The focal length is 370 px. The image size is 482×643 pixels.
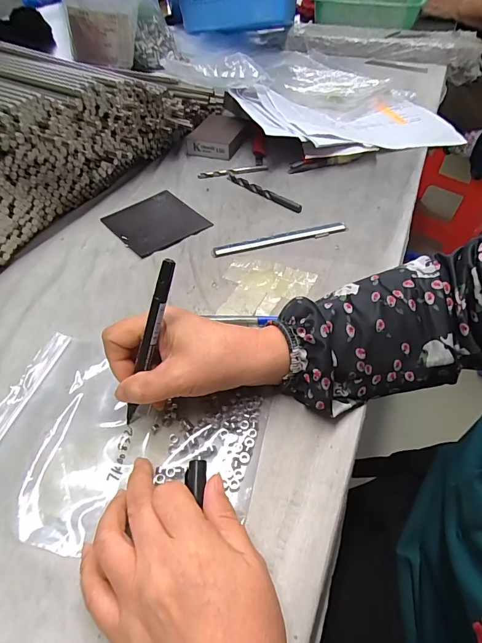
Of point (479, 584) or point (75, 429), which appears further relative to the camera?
point (75, 429)

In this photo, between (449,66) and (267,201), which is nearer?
(267,201)

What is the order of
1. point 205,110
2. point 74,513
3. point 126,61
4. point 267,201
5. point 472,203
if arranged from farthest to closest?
point 472,203, point 126,61, point 205,110, point 267,201, point 74,513

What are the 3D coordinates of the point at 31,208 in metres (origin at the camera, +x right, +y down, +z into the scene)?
(-0.235, -0.127, 0.414)

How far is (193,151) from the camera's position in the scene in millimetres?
559

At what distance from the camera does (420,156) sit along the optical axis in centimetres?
54.8

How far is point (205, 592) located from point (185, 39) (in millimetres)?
1063

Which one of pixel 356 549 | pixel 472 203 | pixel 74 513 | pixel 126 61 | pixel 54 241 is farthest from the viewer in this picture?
pixel 472 203

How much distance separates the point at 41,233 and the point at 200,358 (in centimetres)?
30.7

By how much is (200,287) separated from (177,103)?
0.312m

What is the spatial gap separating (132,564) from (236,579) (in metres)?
0.055

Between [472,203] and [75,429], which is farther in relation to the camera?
[472,203]

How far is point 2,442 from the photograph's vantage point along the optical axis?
0.269m

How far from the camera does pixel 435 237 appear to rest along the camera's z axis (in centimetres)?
140.4

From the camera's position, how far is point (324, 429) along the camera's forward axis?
0.275 m

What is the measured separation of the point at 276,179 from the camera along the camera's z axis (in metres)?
0.515

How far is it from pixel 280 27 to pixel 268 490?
3.361 feet

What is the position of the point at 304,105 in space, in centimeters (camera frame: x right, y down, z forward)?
(11.5, -39.0, 66.5)

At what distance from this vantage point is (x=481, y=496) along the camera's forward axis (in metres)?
0.196

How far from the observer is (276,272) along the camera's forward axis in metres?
0.386

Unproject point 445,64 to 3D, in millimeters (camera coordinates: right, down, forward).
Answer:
(446, -562, 804)

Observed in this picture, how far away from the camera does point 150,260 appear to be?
40.3cm

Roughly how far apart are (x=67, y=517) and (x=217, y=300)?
213 millimetres
